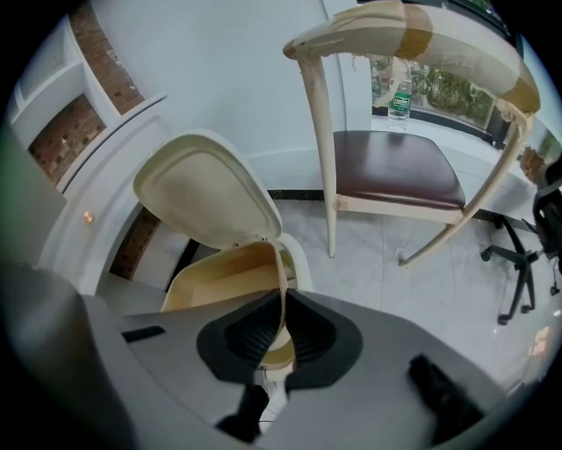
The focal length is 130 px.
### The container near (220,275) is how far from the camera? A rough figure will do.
The distance between the lens and the container near (220,275) is 17 centimeters.

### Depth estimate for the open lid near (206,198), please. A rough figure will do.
Seen from the camera, the open lid near (206,198) lies at a depth of 17 centimeters.

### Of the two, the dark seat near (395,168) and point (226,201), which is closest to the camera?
Comparing the dark seat near (395,168) with point (226,201), the nearer to the camera is point (226,201).

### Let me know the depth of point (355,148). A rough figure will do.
By my estimate, point (355,148) is 33 centimeters from the camera.

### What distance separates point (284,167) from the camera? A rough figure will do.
Point (284,167) sits 68 centimeters from the camera.

